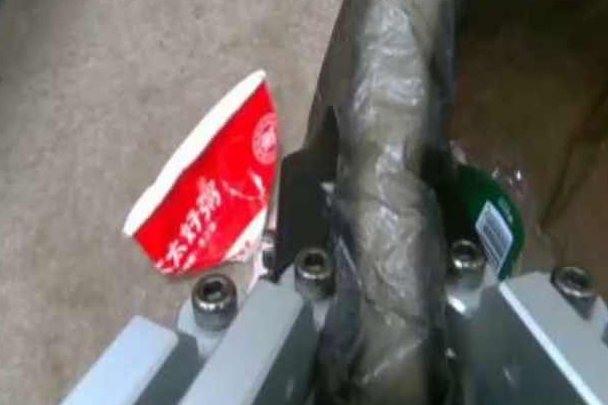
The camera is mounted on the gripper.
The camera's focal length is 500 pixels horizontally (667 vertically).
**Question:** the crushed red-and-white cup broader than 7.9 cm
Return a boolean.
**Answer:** True

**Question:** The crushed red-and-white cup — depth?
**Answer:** Around 45.3 cm.

